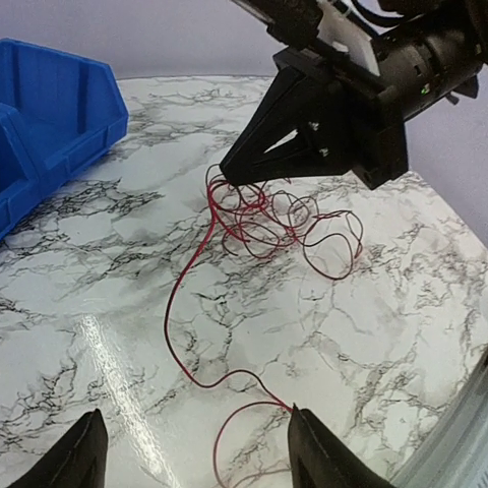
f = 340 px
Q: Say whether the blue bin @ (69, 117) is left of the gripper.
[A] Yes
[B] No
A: [A] Yes
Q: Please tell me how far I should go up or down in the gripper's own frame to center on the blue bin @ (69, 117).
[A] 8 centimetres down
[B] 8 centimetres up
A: [B] 8 centimetres up
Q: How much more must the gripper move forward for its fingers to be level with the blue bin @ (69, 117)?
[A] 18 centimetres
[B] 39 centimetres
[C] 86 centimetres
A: [B] 39 centimetres
